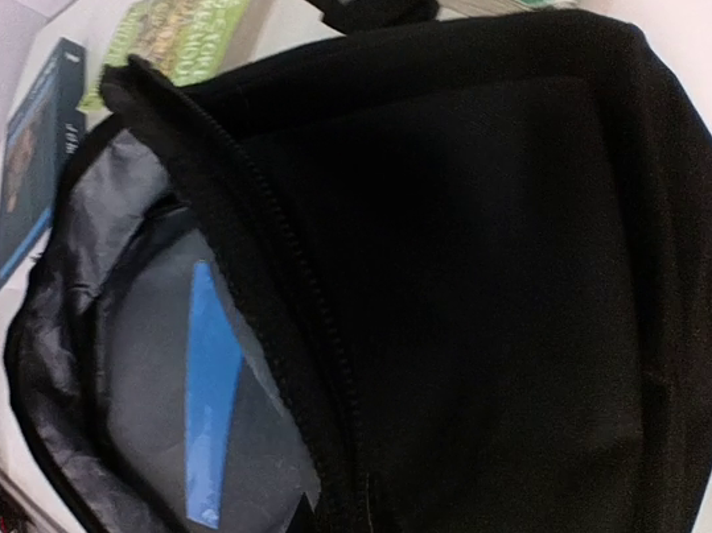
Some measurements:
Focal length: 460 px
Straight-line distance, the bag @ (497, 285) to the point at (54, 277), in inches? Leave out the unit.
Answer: 11.5
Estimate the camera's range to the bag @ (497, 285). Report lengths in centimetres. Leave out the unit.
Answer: 17.0
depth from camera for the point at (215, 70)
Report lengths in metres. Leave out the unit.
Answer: 0.291
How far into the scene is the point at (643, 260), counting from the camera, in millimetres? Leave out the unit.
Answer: 140
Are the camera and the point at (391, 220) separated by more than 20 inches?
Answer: no
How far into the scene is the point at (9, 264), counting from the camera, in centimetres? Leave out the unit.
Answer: 39.7
